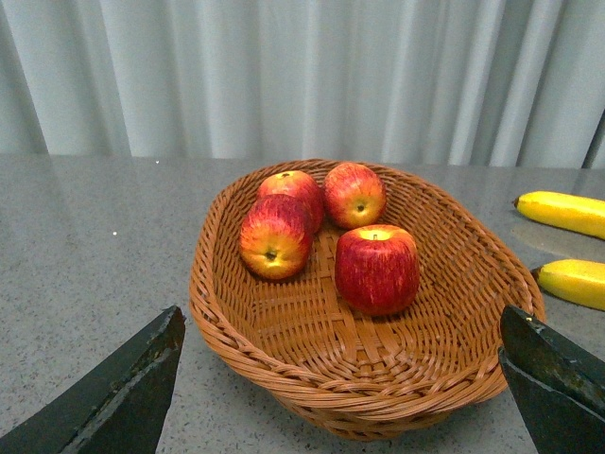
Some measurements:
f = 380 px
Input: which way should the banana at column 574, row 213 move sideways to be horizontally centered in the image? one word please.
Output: Left
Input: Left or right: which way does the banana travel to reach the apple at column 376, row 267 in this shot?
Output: Left
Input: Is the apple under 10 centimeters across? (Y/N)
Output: Y
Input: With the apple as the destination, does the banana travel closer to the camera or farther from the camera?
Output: Closer
